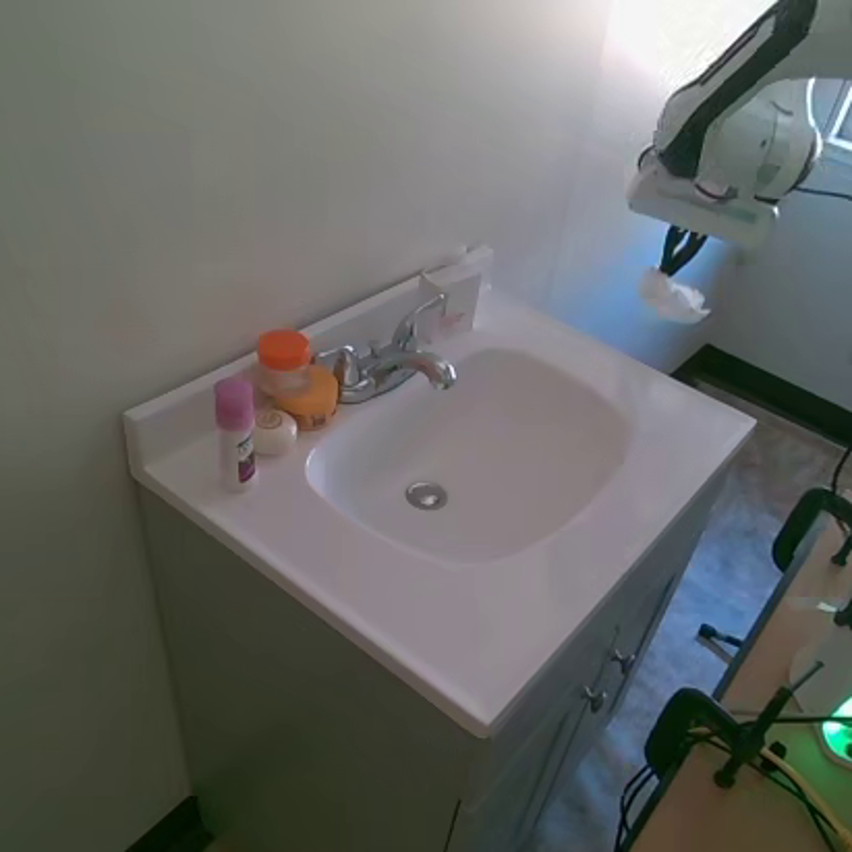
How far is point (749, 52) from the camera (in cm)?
77.8
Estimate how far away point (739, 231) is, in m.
1.10
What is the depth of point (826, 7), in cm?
71.0
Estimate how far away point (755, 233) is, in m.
1.10
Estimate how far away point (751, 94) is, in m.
0.80
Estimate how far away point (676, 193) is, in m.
1.08
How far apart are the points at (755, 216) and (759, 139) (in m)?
0.21
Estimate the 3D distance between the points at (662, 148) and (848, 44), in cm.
22.8
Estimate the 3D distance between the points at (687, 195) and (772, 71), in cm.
31.2
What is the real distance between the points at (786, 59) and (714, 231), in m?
0.37
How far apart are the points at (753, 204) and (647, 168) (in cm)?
14.3
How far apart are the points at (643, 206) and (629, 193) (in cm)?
2.7
